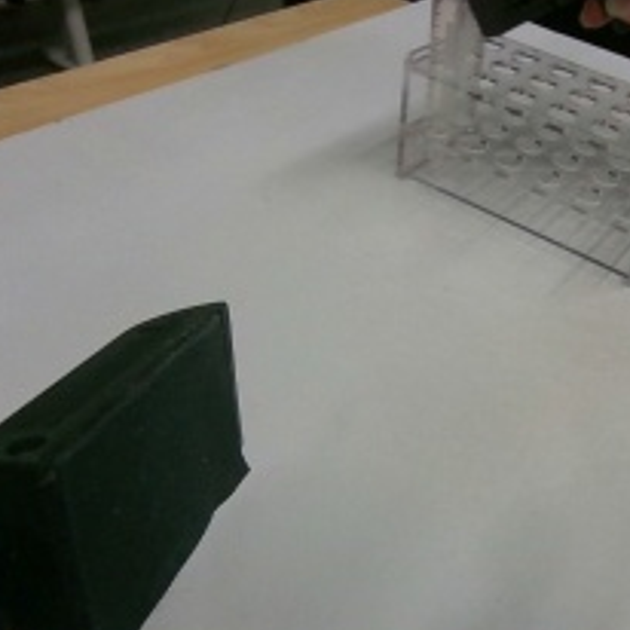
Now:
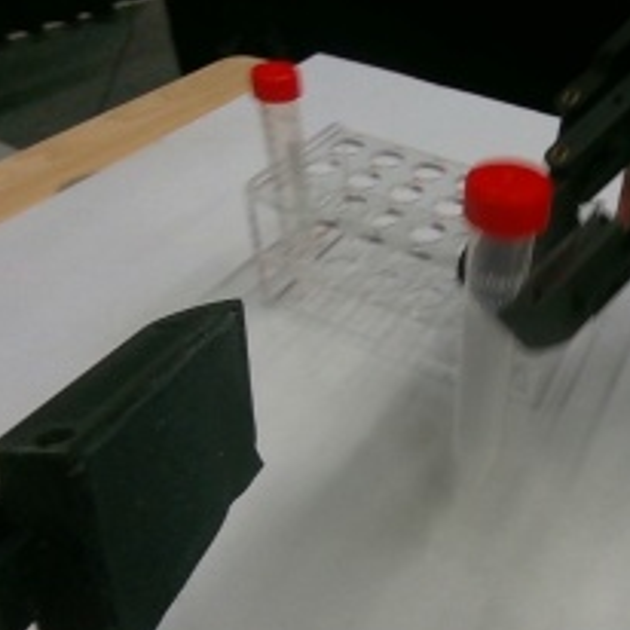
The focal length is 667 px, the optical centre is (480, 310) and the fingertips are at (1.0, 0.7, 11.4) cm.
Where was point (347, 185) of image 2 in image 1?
[492, 70]
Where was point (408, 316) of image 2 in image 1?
[533, 190]
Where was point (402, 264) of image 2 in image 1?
[537, 138]
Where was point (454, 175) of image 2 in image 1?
[585, 77]
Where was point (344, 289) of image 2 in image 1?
[476, 162]
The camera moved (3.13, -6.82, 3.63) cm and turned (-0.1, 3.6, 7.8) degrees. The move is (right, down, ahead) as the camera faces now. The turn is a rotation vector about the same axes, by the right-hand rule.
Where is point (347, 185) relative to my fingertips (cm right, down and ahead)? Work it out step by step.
In image 1: (492, 70)
Lens distortion: small
With the camera's turn undone = (492, 70) rotated by (0.1, -3.6, -7.8) degrees = (417, 72)
Parallax in y = 72 - 185 = -113 px
Pixels from centre = 72 - 310 = -238 px
Depth = (focal length * move down - pixels from centre * move ahead) / parallax = (667 * (-6.82) - (-238) * 3.63) / (-113) = (-4548.94 - (-863.94)) / (-113) = -3685 / (-113) = 32.6 cm
Right of the camera = (x - centre x) * depth / focal length = (347 - 480) * 32.6 / 667 = -6.5 cm
Down from the camera = (y - centre y) * depth / focal length = (185 - 310) * 32.6 / 667 = -6.1 cm
From the fingertips = (right, down, depth) - fingertips = (-6.5, -6.1, 32.6) - (1.0, 0.7, 11.4) = (-7.5, -6.8, 21.2) cm
Between the fingers? no
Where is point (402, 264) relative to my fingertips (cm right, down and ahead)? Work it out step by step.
In image 1: (537, 138)
Lens distortion: small
With the camera's turn undone = (537, 138) rotated by (0.1, -3.6, -7.8) degrees = (471, 134)
Parallax in y = 134 - 264 = -130 px
Pixels from centre = 134 - 310 = -176 px
Depth = (focal length * move down - pixels from centre * move ahead) / parallax = (667 * (-6.82) - (-176) * 3.63) / (-130) = (-4548.94 - (-638.88)) / (-130) = -3910.06 / (-130) = 30.1 cm
Right of the camera = (x - centre x) * depth / focal length = (402 - 480) * 30.1 / 667 = -3.5 cm
Down from the camera = (y - centre y) * depth / focal length = (264 - 310) * 30.1 / 667 = -2.1 cm
From the fingertips = (right, down, depth) - fingertips = (-3.5, -2.1, 30.1) - (1.0, 0.7, 11.4) = (-4.5, -2.8, 18.7) cm
Between the fingers? no
